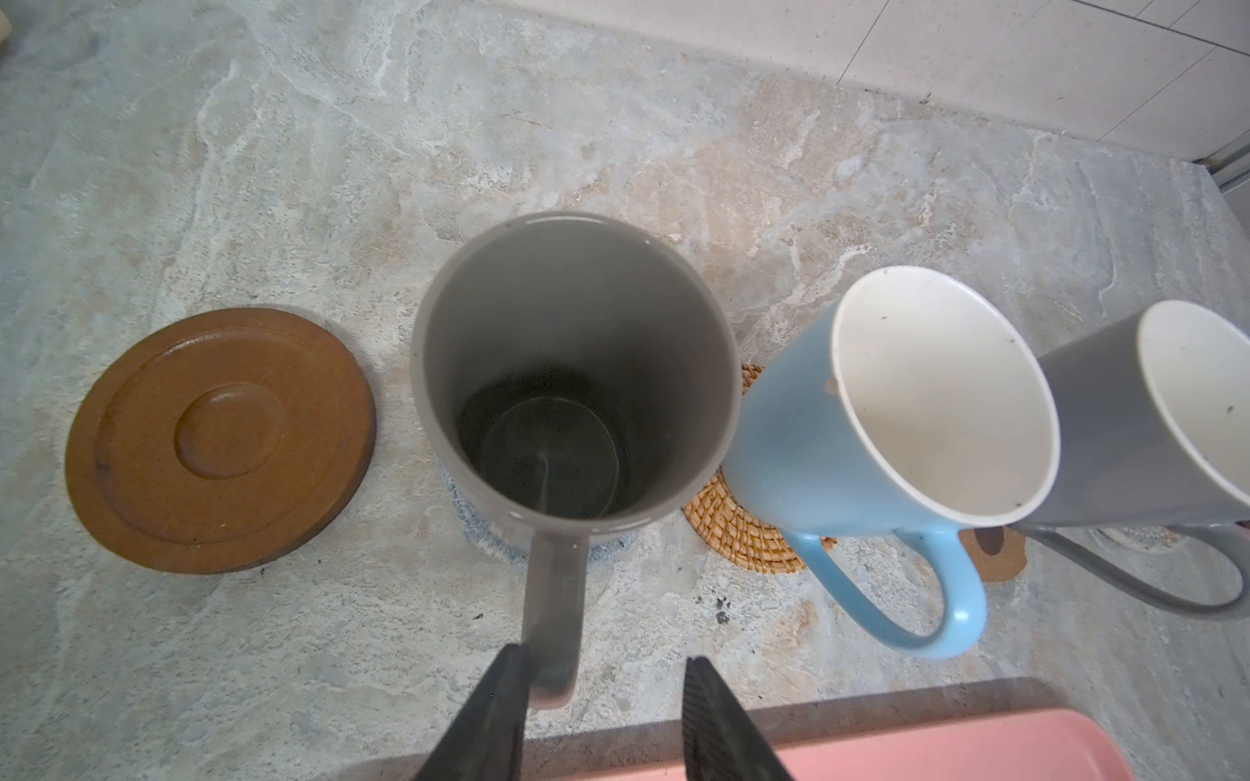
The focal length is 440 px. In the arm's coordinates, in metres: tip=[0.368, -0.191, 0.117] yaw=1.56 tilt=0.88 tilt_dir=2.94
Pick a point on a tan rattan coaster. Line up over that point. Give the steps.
Tan rattan coaster: at (731, 530)
Spot straight below the gripper: (555, 630)
Error right in the picture ≈ 0.085 m
Error up in the picture ≈ 0.041 m
Picture right, in the arm's axes = (cos(yaw), sin(yaw)) = (cos(1.56), sin(1.56)) = (0.011, 1.000)
Picture up, in the arm's axes = (-sin(yaw), cos(yaw)) = (-1.000, 0.011)
Move = error right × picture right + error up × picture up = 0.085 × (0.011, 1.000) + 0.041 × (-1.000, 0.011) = (-0.040, 0.085) m
Target = tip + move = (0.368, -0.191) + (-0.040, 0.085) = (0.328, -0.106) m
Length of the move = √((-0.040)² + 0.085²) = 0.094 m
Lined up before moving (within 0.02 m)? 0.094 ≥ 0.02, so no
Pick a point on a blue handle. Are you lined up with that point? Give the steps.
Blue handle: at (961, 627)
Spot straight below the gripper: (555, 630)
Error right in the picture ≈ 0.107 m
Error up in the picture ≈ 0.003 m
Picture right, in the arm's axes = (cos(yaw), sin(yaw)) = (cos(1.56), sin(1.56)) = (0.011, 1.000)
Picture up, in the arm's axes = (-sin(yaw), cos(yaw)) = (-1.000, 0.011)
Move = error right × picture right + error up × picture up = 0.107 × (0.011, 1.000) + 0.003 × (-1.000, 0.011) = (-0.002, 0.107) m
Target = tip + move = (0.368, -0.191) + (-0.002, 0.107) = (0.366, -0.084) m
Length of the move = √((-0.002)² + 0.107²) = 0.107 m
Lined up (within 0.02 m)? 0.107 ≥ 0.02, so no
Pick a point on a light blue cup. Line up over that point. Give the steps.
Light blue cup: at (952, 440)
Spot straight below the gripper: (555, 630)
Error right in the picture ≈ 0.139 m
Error up in the picture ≈ 0.063 m
Picture right, in the arm's axes = (cos(yaw), sin(yaw)) = (cos(1.56), sin(1.56)) = (0.011, 1.000)
Picture up, in the arm's axes = (-sin(yaw), cos(yaw)) = (-1.000, 0.011)
Move = error right × picture right + error up × picture up = 0.139 × (0.011, 1.000) + 0.063 × (-1.000, 0.011) = (-0.061, 0.140) m
Target = tip + move = (0.368, -0.191) + (-0.061, 0.140) = (0.307, -0.051) m
Length of the move = √((-0.061)² + 0.140²) = 0.153 m
Lined up before moving (within 0.02 m)? 0.153 ≥ 0.02, so no
